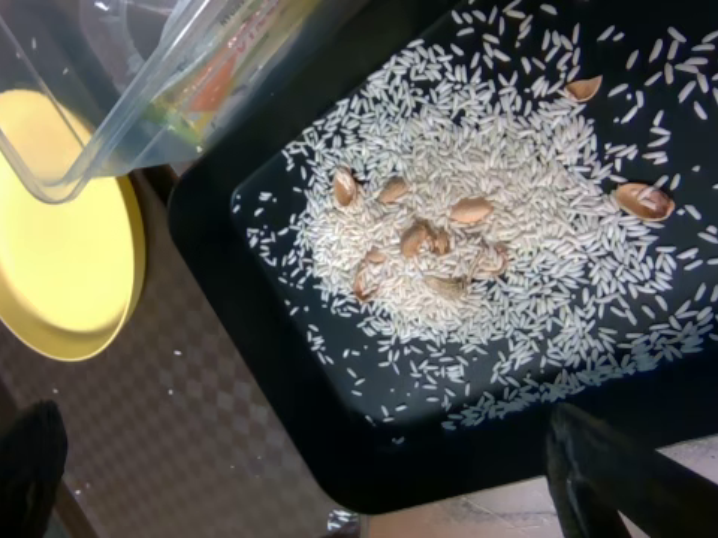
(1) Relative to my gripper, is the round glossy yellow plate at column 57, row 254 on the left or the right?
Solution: left
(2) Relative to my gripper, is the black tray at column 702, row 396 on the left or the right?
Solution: right
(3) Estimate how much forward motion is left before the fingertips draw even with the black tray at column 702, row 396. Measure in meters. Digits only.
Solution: 0.070
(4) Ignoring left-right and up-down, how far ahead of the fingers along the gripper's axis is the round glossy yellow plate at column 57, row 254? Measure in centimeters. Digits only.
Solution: 25.0
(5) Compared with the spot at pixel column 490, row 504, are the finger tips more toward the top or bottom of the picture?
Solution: top
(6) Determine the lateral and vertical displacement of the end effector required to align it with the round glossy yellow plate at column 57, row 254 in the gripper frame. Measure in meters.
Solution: left 0.176, down 0.067
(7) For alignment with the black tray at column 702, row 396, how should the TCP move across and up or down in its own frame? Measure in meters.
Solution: right 0.148, down 0.045
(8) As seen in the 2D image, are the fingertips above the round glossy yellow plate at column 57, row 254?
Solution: no
